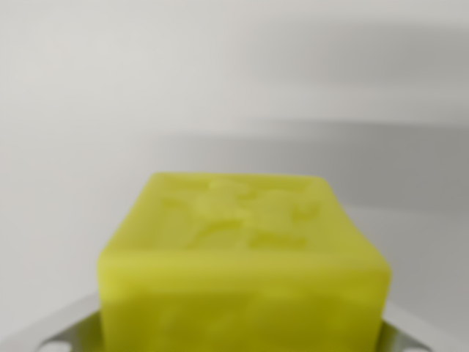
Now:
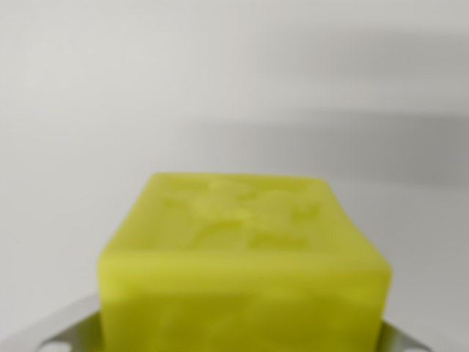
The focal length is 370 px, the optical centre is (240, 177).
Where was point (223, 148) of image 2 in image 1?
[217, 169]
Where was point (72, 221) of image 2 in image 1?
[26, 261]
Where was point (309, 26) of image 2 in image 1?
[328, 12]
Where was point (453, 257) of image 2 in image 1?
out of view
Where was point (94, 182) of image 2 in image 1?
[52, 212]
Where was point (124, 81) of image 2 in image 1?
[87, 85]
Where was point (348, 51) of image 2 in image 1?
[379, 45]
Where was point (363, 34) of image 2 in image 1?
[399, 23]
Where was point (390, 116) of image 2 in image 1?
[432, 129]
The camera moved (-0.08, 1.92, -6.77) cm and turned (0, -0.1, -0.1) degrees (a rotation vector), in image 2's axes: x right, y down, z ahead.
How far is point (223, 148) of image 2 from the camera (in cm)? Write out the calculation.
Same point in image 1: (217, 169)
Lens distortion: small
Corrected for the turn = (217, 169) rotated by (0, 0.1, 0.1) degrees = (218, 169)
Shift in y = 169 - 148 = 21 px
Pixels from centre = 169 - 177 = -8 px
Depth = (focal length · move down - pixels from centre · move ahead) / shift = (370 · 1.92 - (-8) · (-6.77)) / 21 = (710.4 - 54.16) / 21 = 656.24 / 21 = 31.2 cm
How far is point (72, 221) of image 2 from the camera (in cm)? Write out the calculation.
Same point in image 1: (26, 261)
Lens distortion: small
Corrected for the turn = (26, 261) rotated by (0, 0.1, 0.1) degrees = (27, 261)
Shift in x = 27 - 72 = -45 px
Pixels from centre = 27 - 240 = -213 px
Depth = (focal length · move right - pixels from centre · move ahead) / shift = (370 · (-0.08) - (-213) · (-6.77)) / (-45) = (-29.6 - 1442.01) / (-45) = -1471.61 / (-45) = 32.7 cm
